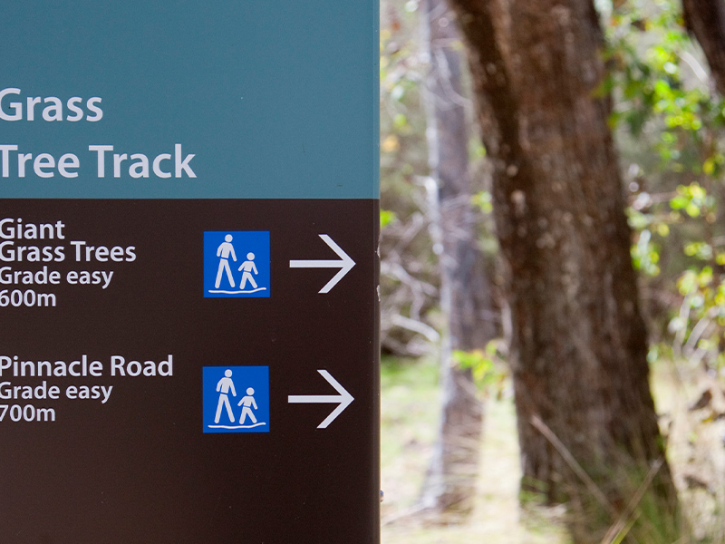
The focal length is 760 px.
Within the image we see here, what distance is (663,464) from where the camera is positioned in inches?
143

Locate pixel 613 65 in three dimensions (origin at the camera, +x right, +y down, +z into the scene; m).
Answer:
(1.24, -1.02, 3.78)

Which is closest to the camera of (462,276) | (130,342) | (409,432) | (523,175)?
(130,342)

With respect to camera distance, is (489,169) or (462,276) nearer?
(489,169)

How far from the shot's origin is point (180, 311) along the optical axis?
5.40 feet

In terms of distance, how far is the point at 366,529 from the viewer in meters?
1.68

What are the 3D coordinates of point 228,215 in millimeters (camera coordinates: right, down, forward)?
(-289, -122, 1647)

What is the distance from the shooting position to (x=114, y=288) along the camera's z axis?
5.38 feet

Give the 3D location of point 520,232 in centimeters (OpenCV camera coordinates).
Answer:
(80, -20, 386)

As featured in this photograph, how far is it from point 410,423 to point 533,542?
8197mm

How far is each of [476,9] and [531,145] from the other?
74 cm

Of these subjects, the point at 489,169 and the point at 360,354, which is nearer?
the point at 360,354

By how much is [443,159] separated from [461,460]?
3286mm

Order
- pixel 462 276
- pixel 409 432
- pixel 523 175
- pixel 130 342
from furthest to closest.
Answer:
1. pixel 409 432
2. pixel 462 276
3. pixel 523 175
4. pixel 130 342

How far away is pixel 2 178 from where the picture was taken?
1639 mm

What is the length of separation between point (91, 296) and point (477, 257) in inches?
289

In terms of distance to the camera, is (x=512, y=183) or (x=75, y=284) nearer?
(x=75, y=284)

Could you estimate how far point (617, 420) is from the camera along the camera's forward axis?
376cm

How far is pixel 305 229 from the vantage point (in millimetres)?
1656

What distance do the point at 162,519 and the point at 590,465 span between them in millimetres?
2625

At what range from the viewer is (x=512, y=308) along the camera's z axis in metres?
3.96

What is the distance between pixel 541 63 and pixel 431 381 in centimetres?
1075

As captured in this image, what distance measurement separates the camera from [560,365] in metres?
3.81
